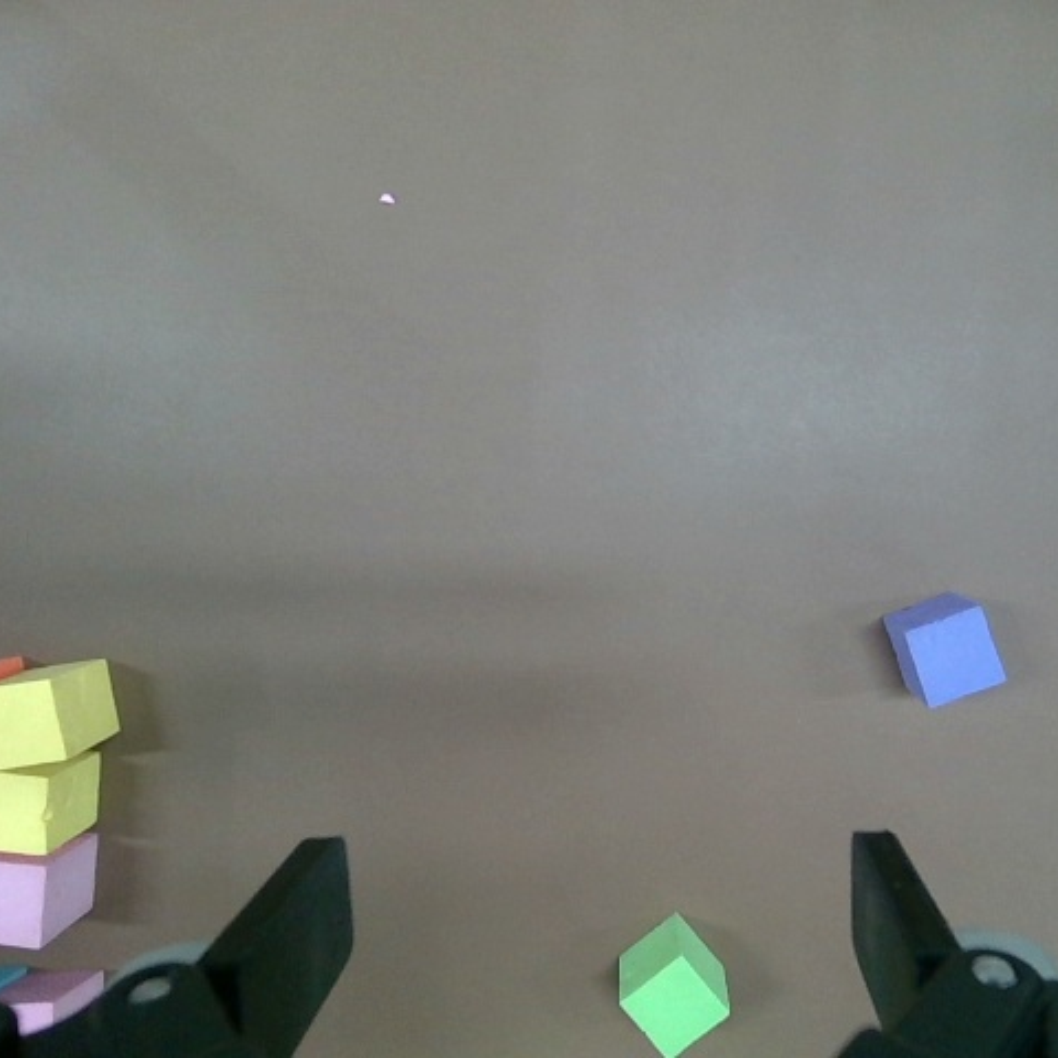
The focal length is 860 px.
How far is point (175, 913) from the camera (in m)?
0.676
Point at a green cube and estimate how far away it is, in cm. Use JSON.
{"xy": [673, 986], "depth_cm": 62.0}
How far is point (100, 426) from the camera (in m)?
0.644
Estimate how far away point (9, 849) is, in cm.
60.9
